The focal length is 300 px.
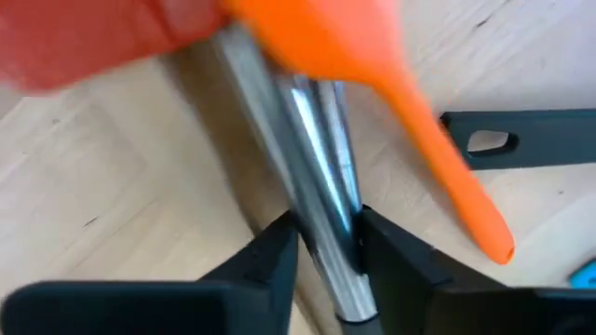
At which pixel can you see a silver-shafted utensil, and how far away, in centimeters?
(312, 139), 8.3 centimeters

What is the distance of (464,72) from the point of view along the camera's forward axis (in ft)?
0.328

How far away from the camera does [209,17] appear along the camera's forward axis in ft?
0.227

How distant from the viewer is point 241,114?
9.3cm

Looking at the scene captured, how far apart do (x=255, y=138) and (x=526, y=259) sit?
0.151 metres

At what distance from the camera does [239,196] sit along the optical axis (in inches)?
4.17

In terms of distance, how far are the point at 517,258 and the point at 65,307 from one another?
181mm

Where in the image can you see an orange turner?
[438,149]

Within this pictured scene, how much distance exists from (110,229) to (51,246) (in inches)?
0.81

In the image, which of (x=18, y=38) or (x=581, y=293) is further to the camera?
(x=18, y=38)

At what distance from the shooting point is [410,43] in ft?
0.303

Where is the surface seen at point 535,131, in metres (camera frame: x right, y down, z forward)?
(0.088, -0.015, 0.112)

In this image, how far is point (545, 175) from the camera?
0.128 meters

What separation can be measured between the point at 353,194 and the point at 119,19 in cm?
7.6

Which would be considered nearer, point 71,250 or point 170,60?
point 170,60

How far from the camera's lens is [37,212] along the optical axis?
0.096 m

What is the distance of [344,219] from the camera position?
0.094m

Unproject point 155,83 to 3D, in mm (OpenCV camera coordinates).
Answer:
(-41, -24, 84)

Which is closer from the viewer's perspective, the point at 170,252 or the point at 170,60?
the point at 170,60
